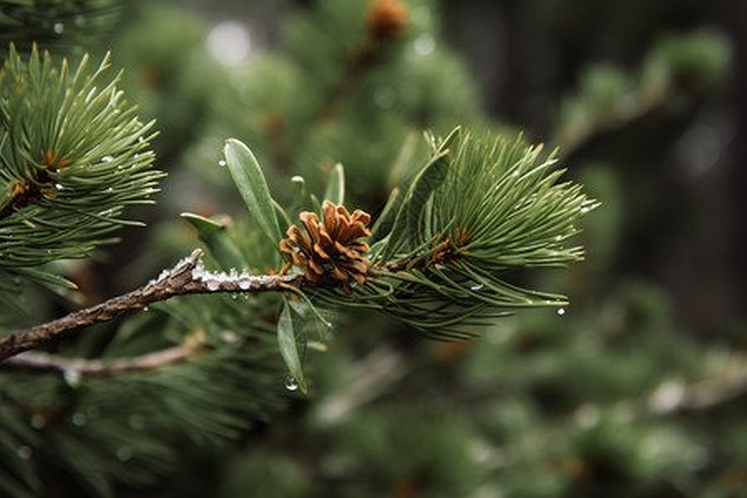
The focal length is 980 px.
[request] Which would the camera see as farther away: the green leaf at (419, 195) or pixel (73, 419)? Answer in a sentence.
[reply] Measured from the camera, the farther of the green leaf at (419, 195) and pixel (73, 419) is pixel (73, 419).
[request] Order pixel (317, 278) and pixel (19, 400) by distance to the camera: which is closest? Answer in a sentence.
[reply] Between pixel (19, 400) and pixel (317, 278), the nearer to the camera turns out to be pixel (317, 278).
[request] In this picture, how far from the camera is the pine cone at (331, 244)? (Unit: inches) Answer in a sentence.
[reply] The distance from the camera to the pine cone at (331, 244) is 14.2 in.
[request] Are the camera and pixel (326, 268) less than 9 in apart?
[reply] No
